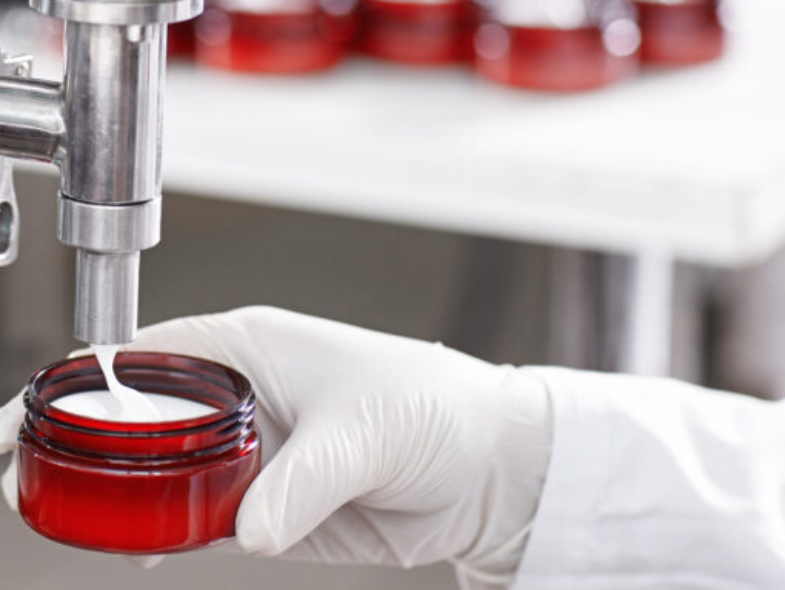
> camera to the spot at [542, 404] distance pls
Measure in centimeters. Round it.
125 cm
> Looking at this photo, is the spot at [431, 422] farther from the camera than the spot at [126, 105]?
Yep
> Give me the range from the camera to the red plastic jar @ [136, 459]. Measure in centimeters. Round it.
90 cm
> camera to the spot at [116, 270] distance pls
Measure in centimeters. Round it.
91 cm
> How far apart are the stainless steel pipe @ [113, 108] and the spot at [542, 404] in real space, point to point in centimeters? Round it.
43 cm
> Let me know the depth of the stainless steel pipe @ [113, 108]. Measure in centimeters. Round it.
89 cm
